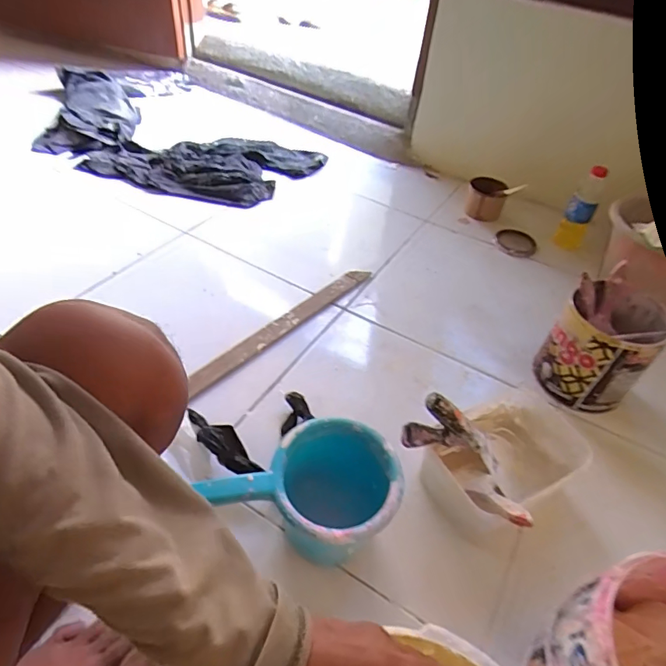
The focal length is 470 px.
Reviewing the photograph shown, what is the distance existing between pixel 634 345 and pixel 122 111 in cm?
143.6

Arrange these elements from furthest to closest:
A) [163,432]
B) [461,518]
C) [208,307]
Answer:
[208,307], [461,518], [163,432]

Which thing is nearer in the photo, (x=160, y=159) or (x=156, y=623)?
(x=156, y=623)

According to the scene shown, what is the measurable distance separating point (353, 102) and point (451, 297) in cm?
90.0

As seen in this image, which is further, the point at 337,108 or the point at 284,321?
the point at 337,108

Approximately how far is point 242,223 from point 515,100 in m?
0.945

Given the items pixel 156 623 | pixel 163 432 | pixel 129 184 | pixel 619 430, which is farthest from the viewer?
pixel 129 184

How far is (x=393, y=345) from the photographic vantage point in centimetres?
84.0

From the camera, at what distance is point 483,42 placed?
1286 mm

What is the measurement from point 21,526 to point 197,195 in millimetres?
1032

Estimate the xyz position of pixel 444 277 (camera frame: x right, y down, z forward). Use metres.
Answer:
(0.243, -0.121, 1.014)

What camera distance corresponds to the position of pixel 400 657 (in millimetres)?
244

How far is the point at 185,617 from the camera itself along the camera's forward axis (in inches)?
8.54

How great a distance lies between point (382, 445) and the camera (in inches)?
21.29

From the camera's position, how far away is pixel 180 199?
1.128 meters

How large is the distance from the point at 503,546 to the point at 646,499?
0.832 ft

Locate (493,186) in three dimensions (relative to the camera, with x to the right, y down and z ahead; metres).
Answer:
(0.409, -0.372, 1.185)

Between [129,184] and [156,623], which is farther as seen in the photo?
[129,184]

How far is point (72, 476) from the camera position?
0.218 meters

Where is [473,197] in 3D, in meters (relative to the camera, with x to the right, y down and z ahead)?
(0.359, -0.344, 1.186)

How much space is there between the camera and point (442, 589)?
2.057 ft

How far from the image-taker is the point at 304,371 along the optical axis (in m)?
0.779

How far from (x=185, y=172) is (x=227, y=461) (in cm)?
82.8
